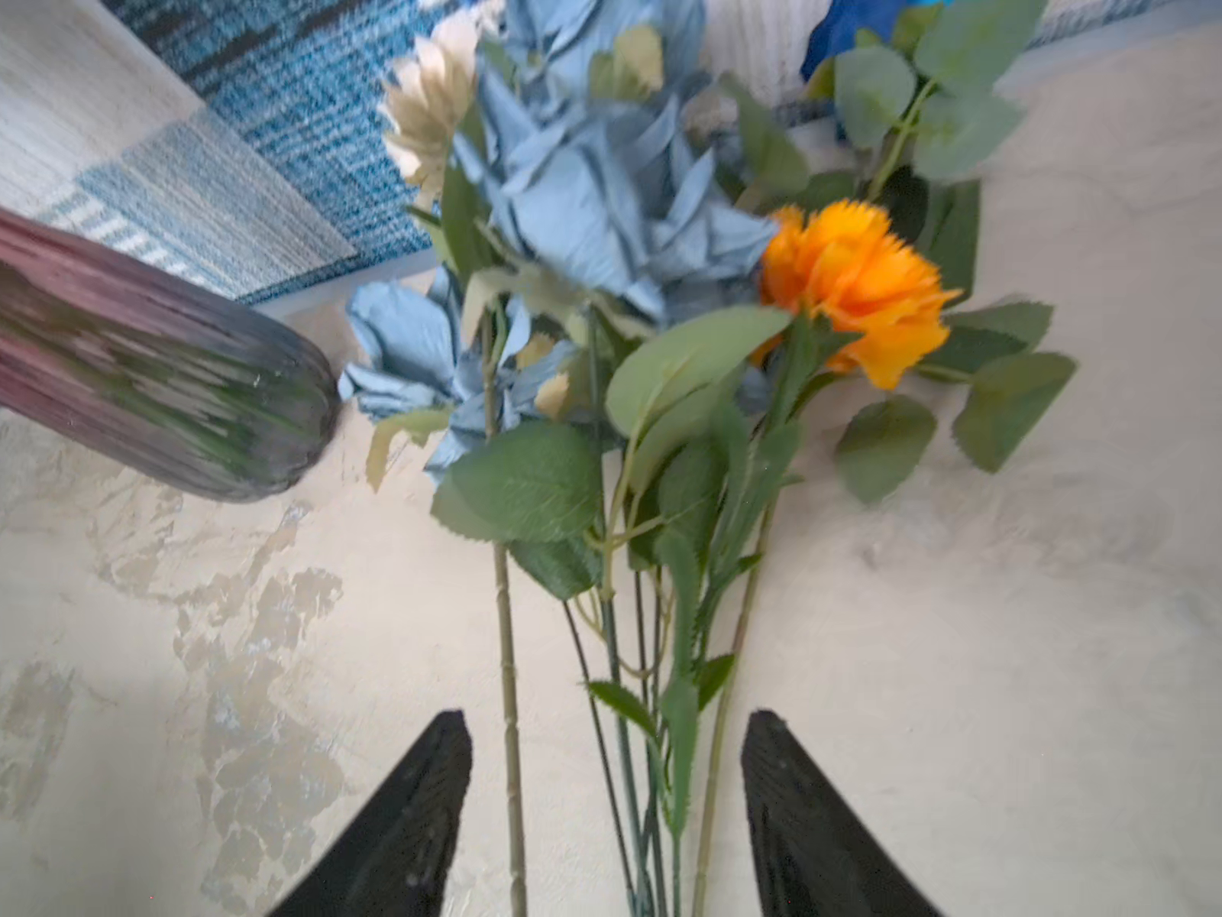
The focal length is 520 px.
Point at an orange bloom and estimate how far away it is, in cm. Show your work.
Pixel: (845, 272)
Edges: (782, 209), (920, 359)
Size in the image = √((920 - 782)² + (359 - 209)²) = 204 px
Actual size ≈ 6.2 cm
Depth = focal length × actual size / size in the image = 520 × 6.2 / 204 = 15.8 cm
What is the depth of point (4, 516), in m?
0.43
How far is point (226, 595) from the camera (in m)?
0.30
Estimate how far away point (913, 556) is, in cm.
18.4
